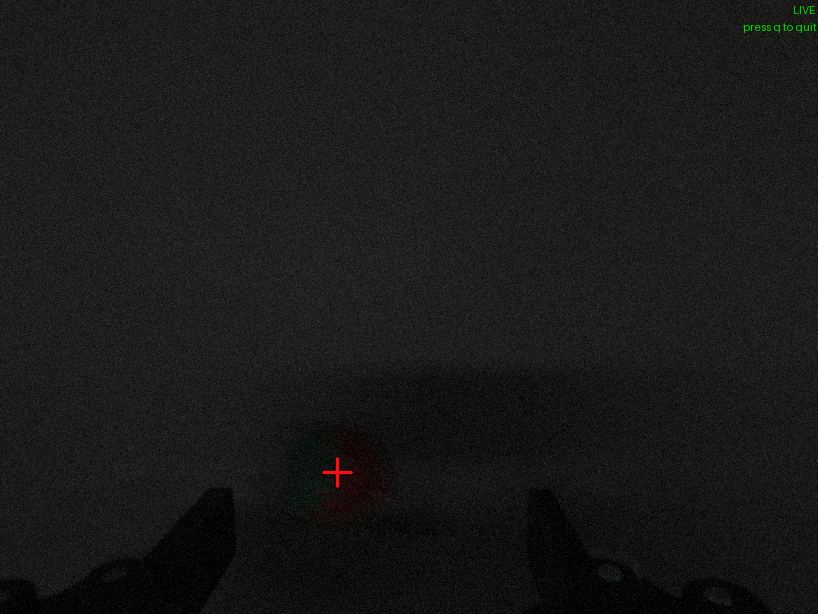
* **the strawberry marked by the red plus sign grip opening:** 3.8 centimetres.
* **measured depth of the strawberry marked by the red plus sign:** 16.0 centimetres.
